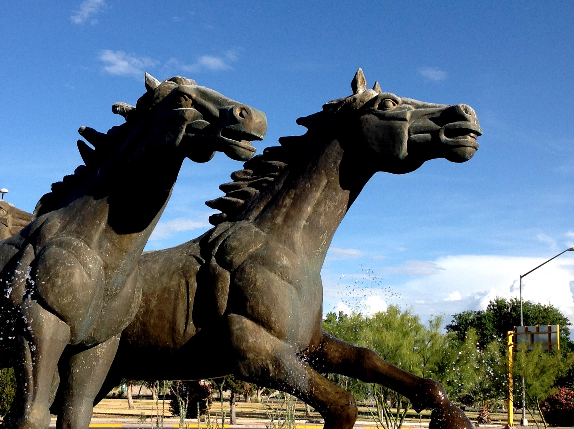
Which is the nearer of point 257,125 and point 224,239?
point 257,125

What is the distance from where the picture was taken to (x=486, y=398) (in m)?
29.2

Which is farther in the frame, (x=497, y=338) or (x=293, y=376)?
(x=497, y=338)

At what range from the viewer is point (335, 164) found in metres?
4.00

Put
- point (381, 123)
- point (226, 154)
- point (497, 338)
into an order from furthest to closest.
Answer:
1. point (497, 338)
2. point (381, 123)
3. point (226, 154)

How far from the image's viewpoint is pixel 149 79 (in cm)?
360

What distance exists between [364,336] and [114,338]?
19114 mm

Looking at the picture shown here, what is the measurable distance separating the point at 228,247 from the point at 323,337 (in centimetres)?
91

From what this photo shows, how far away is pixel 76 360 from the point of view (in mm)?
3672

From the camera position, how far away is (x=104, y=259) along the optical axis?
3424 mm

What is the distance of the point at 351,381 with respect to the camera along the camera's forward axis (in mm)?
18562

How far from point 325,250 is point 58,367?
1849mm

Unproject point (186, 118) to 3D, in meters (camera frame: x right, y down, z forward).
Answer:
(-0.54, -0.51, 3.20)

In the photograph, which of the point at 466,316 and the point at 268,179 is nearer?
the point at 268,179

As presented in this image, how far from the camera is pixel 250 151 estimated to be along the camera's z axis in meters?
3.12

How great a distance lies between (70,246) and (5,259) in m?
0.45

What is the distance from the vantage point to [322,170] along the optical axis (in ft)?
13.1

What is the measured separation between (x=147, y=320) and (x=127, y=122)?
4.14 ft

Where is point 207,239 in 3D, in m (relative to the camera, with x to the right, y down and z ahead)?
(-0.55, 0.17, 4.11)

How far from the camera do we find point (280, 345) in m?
3.55

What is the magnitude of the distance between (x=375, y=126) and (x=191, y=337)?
1.80m

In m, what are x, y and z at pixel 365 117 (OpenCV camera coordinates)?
(0.52, -0.64, 3.95)

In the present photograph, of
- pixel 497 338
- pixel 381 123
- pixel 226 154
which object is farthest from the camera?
pixel 497 338
